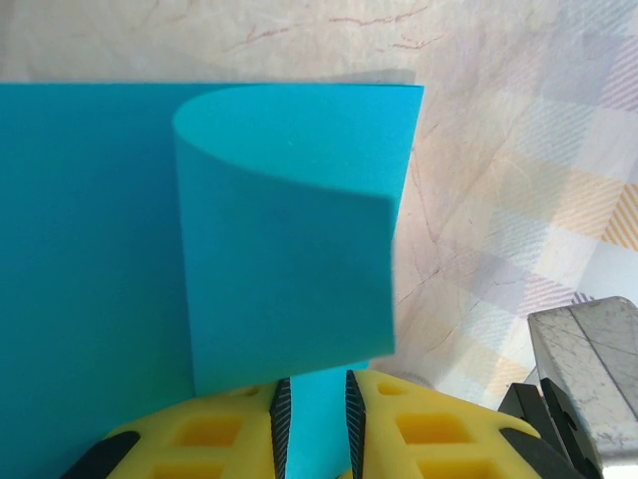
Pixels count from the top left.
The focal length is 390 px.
Prompt: Tell me the distance between the camera and the cyan paper located at (91, 250).
A) 9.9 cm B) 2.6 cm C) 1.3 cm D) 5.0 cm
Response: D)

Prompt: Estimate the camera's range to point (355, 256).
A) 3.6 cm B) 5.7 cm C) 9.0 cm D) 14.2 cm
Response: C)

Prompt: Tell me the distance between point (491, 154) and the cyan paper located at (91, 250).
A) 26.2 cm B) 12.9 cm
Response: B)

Prompt: Tell me: point (585, 180) or point (144, 319), which is nearer the camera?
A) point (144, 319) B) point (585, 180)
Response: A)

Prompt: Tell me the distance between the camera and point (204, 263).
A) 6.3 cm B) 4.0 cm
Response: A)

Prompt: Could you estimate how far point (628, 204) is from the camera?
A) 110.1 cm B) 53.4 cm
Response: B)

Prompt: Please compute the straight-line distance between point (585, 180) and point (355, 256).
A) 52.4 cm B) 14.2 cm C) 27.3 cm
Response: C)

